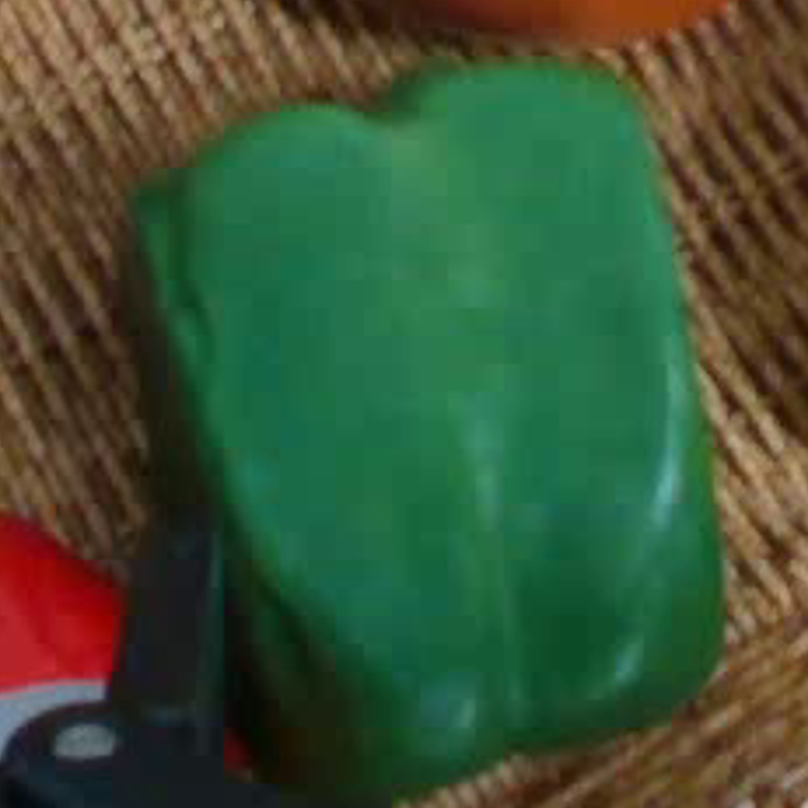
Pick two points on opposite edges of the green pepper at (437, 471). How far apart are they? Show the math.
True size ≈ 7.6 cm
Edges: (366, 106), (496, 769)
Size in the image = √((496 − 366)² + (769 − 106)²) = 676 px
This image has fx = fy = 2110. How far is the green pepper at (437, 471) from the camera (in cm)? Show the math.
Distance = focal length × true size ÷ size in the image = 2110 × 7.6 ÷ 676 = 23.7 cm
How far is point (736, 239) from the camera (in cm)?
30.0
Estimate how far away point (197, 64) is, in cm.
29.9
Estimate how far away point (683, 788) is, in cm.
27.8
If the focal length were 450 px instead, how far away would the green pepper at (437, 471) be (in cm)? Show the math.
Distance = focal length × true size ÷ size in the image = 450 × 7.6 ÷ 676 = 5.1 cm
